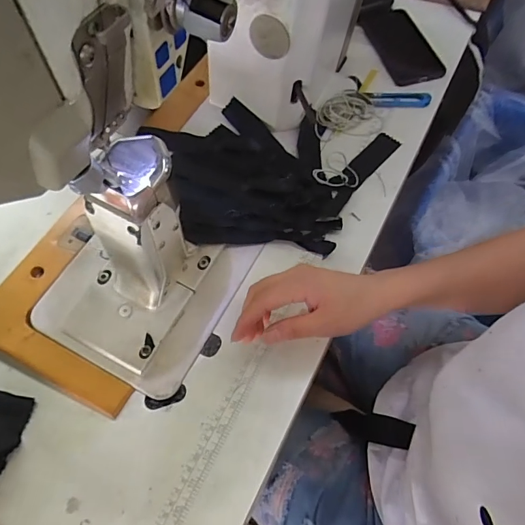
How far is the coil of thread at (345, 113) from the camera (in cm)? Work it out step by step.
Edges: (316, 118), (380, 118)
Physical size ≈ 9.1 cm
Size in the image = 380 - 316 = 64 px
Focal length ≈ 410 px
Depth = focal length * physical size / size in the image = 410 * 9.1 / 64 = 58.3 cm
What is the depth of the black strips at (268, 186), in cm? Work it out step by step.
Edges: (137, 131), (391, 155)
Physical size ≈ 32.0 cm
Size in the image = sqrt((391 - 137)^2 + (155 - 131)^2) = 255 px
Depth = focal length * physical size / size in the image = 410 * 32.0 / 255 = 51.5 cm
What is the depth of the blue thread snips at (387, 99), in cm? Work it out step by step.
Edges: (345, 95), (431, 98)
Physical size ≈ 12.4 cm
Size in the image = sqrt((431 - 345)^2 + (98 - 95)^2) = 86 px
Depth = focal length * physical size / size in the image = 410 * 12.4 / 86 = 59.1 cm
